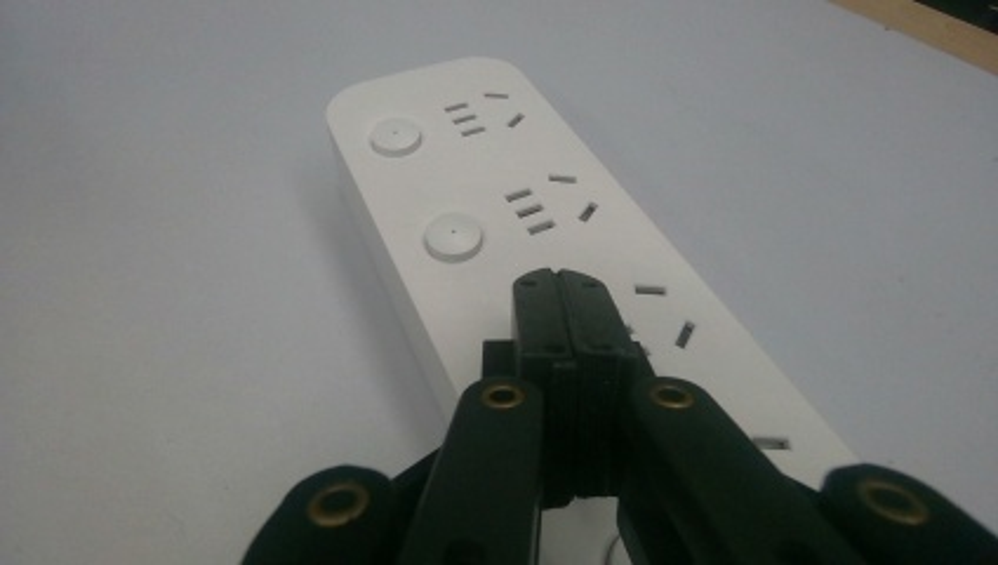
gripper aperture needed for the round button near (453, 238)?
approx. 14 mm
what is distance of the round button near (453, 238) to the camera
approx. 128 mm
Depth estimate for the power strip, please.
approx. 138 mm
